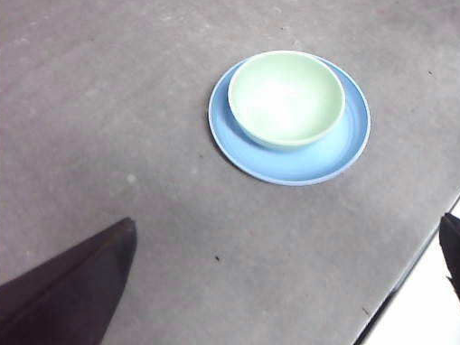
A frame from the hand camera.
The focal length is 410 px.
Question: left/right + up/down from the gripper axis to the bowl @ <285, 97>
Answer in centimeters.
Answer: Left: 0.7cm; down: 7.8cm

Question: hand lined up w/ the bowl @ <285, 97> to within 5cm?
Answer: Nope

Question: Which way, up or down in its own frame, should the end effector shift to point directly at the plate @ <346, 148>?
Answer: Down

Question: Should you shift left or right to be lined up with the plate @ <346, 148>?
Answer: Right

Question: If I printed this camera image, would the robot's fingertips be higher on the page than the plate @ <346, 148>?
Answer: Nope

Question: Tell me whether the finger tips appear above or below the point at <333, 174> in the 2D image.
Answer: Below

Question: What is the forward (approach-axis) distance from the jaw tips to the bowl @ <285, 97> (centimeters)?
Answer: 41.2cm

